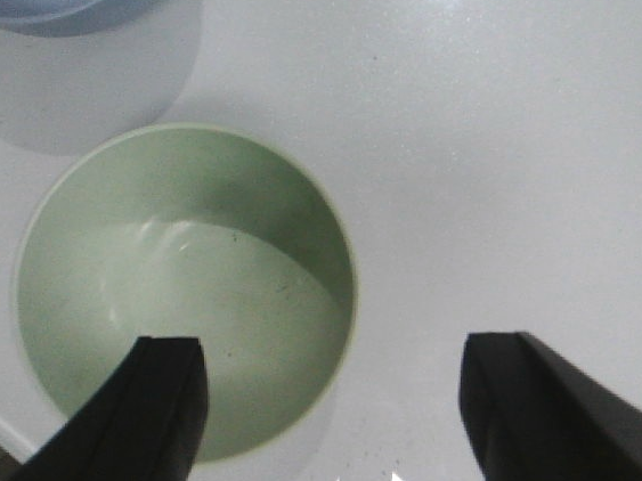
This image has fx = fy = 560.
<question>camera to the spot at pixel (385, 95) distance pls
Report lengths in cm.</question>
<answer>26.6 centimeters.</answer>
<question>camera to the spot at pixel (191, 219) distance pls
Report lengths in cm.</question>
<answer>24.9 centimeters.</answer>
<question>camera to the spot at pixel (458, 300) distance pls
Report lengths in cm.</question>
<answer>25.9 centimeters.</answer>
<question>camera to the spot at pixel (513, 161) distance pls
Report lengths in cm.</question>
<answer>26.1 centimeters.</answer>
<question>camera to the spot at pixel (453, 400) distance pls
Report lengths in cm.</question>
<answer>25.7 centimeters.</answer>
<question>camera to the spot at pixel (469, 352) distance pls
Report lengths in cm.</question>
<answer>10.8 centimeters.</answer>
